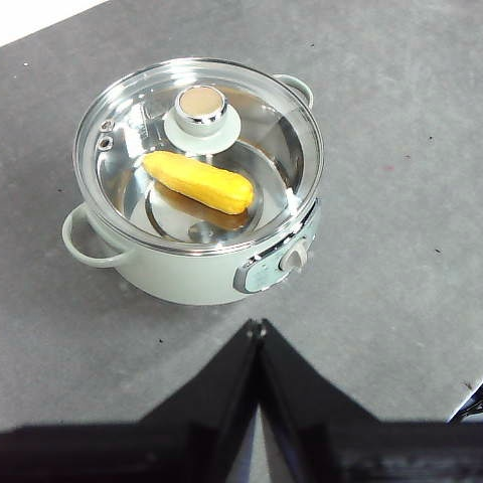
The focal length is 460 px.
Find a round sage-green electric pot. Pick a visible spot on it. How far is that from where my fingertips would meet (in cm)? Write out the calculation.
Where the fingertips would meet: pixel (256, 334), depth ≈ 13.3 cm
Round sage-green electric pot: pixel (191, 275), depth ≈ 42.2 cm
Forward = object depth − fingertip depth = 42.2 − 13.3 = 28.9 cm
Right of the fingertips ≈ -6.0 cm
Down from the fingertips ≈ 0.4 cm
Distance = √(forward² + right² + down²) = √(28.9² + (-6.0)² + 0.4²) = 29.5 cm
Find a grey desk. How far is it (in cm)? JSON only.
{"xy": [431, 151], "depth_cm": 63.8}
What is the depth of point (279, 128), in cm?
50.6
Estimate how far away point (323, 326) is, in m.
0.507
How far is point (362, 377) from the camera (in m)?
0.482
